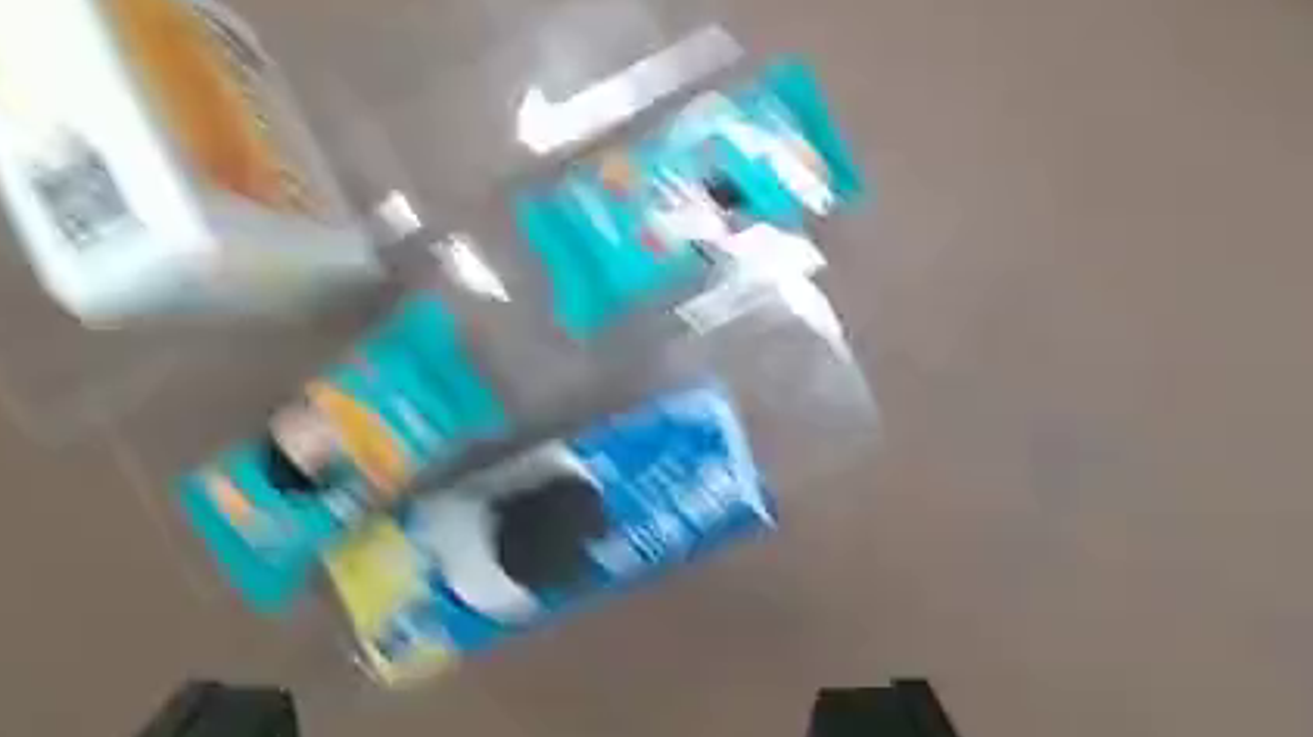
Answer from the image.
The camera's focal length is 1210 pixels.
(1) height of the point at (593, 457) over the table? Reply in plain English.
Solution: Its height is 8.6 cm.
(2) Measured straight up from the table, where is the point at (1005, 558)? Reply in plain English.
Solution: It's 0.0 cm up.
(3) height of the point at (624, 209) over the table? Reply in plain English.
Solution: Its height is 12.7 cm.
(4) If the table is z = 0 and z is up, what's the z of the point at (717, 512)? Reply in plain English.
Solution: Its height is 8.7 cm.
